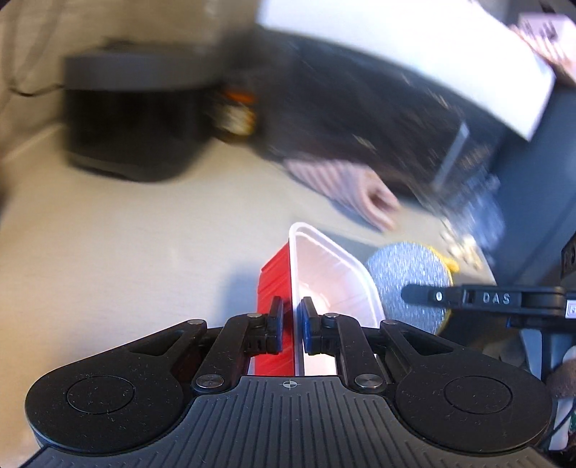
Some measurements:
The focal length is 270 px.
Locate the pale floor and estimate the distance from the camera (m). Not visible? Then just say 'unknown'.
(108, 252), 0.293 meters

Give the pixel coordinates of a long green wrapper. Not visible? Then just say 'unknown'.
unknown

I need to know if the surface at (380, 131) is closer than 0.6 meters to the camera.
Yes.

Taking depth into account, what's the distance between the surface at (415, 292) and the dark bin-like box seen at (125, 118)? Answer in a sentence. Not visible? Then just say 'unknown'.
That's roughly 0.454 meters.

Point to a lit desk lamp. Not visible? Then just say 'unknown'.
unknown

